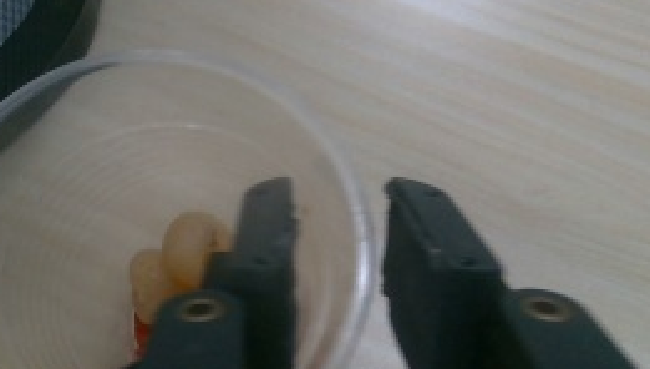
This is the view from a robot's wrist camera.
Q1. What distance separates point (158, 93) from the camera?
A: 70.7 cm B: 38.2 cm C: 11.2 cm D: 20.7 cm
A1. D

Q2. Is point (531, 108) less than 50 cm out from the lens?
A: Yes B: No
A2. A

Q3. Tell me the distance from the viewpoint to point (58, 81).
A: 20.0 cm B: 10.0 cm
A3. A

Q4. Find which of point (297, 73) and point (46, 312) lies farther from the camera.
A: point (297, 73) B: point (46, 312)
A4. A

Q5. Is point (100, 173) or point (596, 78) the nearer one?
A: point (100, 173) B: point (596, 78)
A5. A

